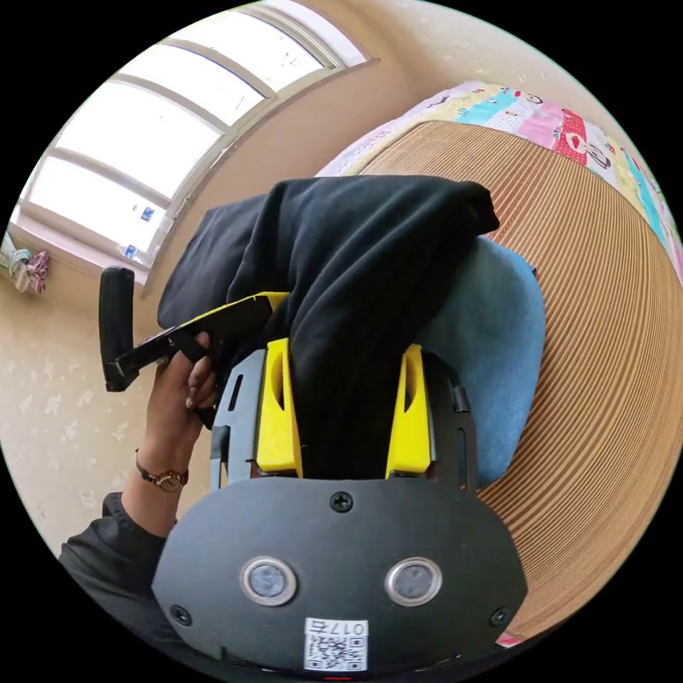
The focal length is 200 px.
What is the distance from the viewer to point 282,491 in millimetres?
46

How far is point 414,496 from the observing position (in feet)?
0.147

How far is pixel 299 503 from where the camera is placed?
0.044 m

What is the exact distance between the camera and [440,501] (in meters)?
0.043

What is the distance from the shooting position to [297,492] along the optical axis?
0.152 ft

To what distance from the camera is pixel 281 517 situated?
4.1 centimetres

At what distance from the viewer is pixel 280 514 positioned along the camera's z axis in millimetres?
41

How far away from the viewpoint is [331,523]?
0.040 metres

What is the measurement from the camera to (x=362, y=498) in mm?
45
